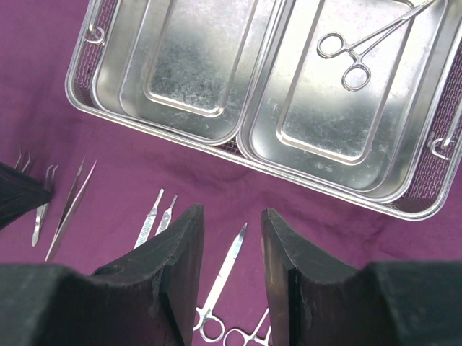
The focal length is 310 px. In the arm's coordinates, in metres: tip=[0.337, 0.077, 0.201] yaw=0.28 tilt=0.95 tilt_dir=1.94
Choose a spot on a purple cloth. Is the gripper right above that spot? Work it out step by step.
Purple cloth: at (6, 39)
Where the gripper would land: (254, 206)
Error right in the image ≈ -0.302 m
Error up in the image ≈ 0.202 m
Image right, in the arm's axes = (cos(yaw), sin(yaw)) = (cos(0.28), sin(0.28)) = (0.961, 0.276)
Image up, in the arm's axes = (-sin(yaw), cos(yaw)) = (-0.276, 0.961)
Move = error right * image right + error up * image up = -0.302 * (0.961, 0.276) + 0.202 * (-0.276, 0.961) = (-0.346, 0.111) m
Goal = tip + move = (0.337, 0.077) + (-0.346, 0.111) = (-0.009, 0.188) m
Length of the move = sqrt((-0.346)^2 + 0.111^2) = 0.363 m
Lined up (within 0.02 m)? 0.363 >= 0.02, so no
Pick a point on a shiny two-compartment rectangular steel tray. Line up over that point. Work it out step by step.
Shiny two-compartment rectangular steel tray: at (203, 71)
Where the gripper would land: (254, 206)
Error right in the image ≈ -0.054 m
Error up in the image ≈ 0.147 m
Image right, in the arm's axes = (cos(yaw), sin(yaw)) = (cos(0.28), sin(0.28)) = (0.961, 0.276)
Image up, in the arm's axes = (-sin(yaw), cos(yaw)) = (-0.276, 0.961)
Move = error right * image right + error up * image up = -0.054 * (0.961, 0.276) + 0.147 * (-0.276, 0.961) = (-0.092, 0.126) m
Goal = tip + move = (0.337, 0.077) + (-0.092, 0.126) = (0.245, 0.203) m
Length of the move = sqrt((-0.092)^2 + 0.126^2) = 0.156 m
Lined up before the move (within 0.02 m)? 0.156 >= 0.02, so no
